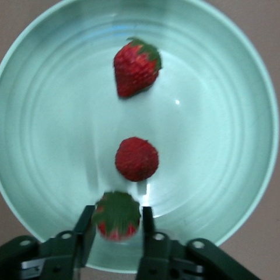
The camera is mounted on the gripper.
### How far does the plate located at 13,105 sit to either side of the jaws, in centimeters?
It's 7.5 centimeters left.

